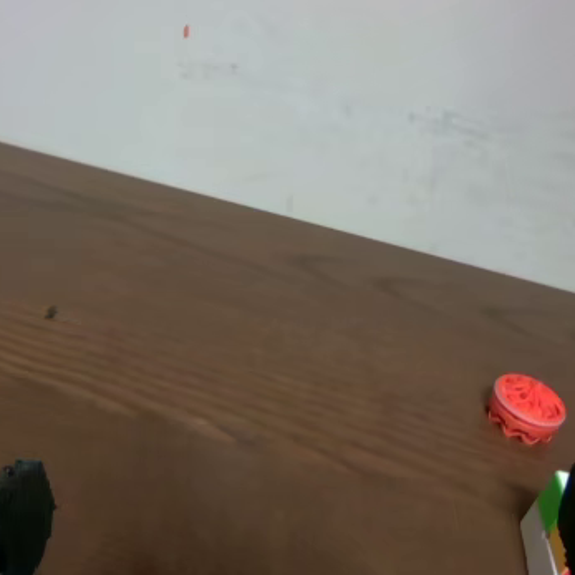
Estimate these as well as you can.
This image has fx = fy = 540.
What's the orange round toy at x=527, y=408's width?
About 5.0 cm, judging by the image.
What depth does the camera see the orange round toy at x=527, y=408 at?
About 37.7 cm from the camera.
